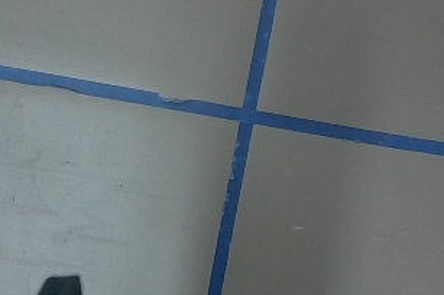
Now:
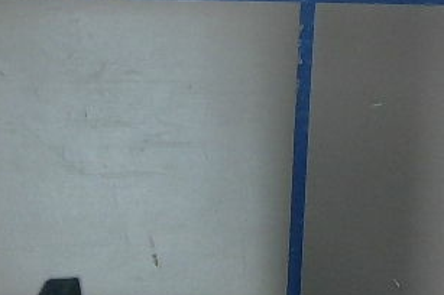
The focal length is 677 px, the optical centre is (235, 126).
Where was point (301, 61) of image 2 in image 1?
[233, 176]
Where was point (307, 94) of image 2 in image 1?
[234, 209]
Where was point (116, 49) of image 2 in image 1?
[56, 139]
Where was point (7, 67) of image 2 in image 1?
out of view
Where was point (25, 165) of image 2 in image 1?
out of view
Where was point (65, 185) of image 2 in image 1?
out of view
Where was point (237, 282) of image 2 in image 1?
out of view
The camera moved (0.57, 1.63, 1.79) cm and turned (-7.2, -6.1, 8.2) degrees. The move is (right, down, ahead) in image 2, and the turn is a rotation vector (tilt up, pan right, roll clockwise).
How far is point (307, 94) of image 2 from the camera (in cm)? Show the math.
Same point in image 1: (234, 209)
Lens distortion: small
With the camera's turn undone = (234, 209) rotated by (7.2, 6.1, -8.2) degrees = (312, 118)
Shift in y = 118 − 94 = 24 px
Pixels from centre = 118 − 126 = -8 px
Depth = (focal length × move down − pixels from centre × move ahead) ÷ shift = (677 × 1.63 − (-8) × 1.79) ÷ 24 = (1103.51 − (-14.32)) ÷ 24 = 1117.83 ÷ 24 = 46.6 cm
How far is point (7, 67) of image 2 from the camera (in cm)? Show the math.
Same point in image 1: out of view, so can't triangulate
Depth by eye ≈ 46.3 cm
